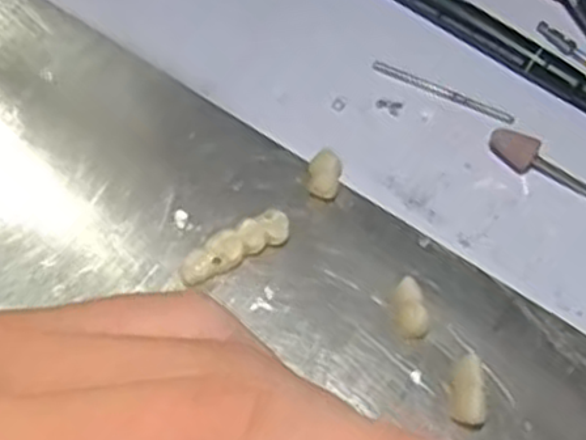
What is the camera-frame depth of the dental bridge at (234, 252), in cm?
24.1
